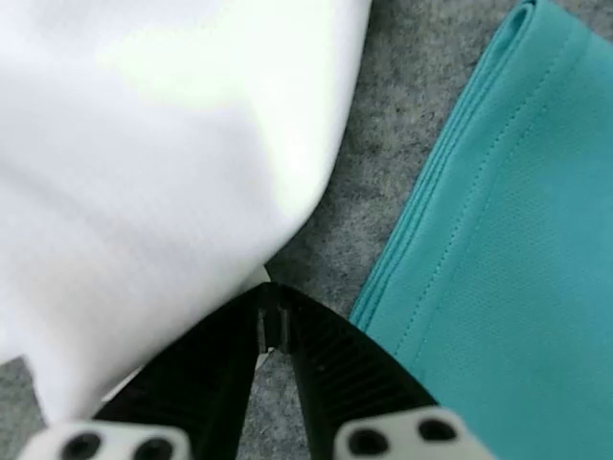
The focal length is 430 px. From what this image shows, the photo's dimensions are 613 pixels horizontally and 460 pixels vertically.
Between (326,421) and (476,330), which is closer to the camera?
(326,421)

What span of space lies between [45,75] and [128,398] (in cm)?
9.5

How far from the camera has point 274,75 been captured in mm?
126

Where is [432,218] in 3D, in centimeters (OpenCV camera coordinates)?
(4.4, -0.2, 13.8)

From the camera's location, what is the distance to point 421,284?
14.3cm

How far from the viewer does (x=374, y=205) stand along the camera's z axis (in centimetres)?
13.9

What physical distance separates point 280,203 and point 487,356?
88mm

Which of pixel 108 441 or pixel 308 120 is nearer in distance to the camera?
pixel 108 441

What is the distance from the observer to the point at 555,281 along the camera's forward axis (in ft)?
0.480

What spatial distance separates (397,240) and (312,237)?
0.089ft

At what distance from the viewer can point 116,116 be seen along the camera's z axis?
126mm

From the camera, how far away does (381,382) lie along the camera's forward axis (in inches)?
3.50

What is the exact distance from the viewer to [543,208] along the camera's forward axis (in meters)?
0.143

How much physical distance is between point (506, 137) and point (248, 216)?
8.5 centimetres

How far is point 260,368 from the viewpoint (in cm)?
14.3

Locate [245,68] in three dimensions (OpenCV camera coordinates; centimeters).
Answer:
(-1.4, -4.6, 12.8)

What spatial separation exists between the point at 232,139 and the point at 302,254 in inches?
1.65

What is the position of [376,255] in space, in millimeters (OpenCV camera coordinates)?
(27, 10, 141)

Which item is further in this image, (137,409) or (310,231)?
(310,231)

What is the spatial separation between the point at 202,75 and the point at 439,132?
75mm

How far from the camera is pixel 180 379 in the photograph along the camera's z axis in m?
0.090
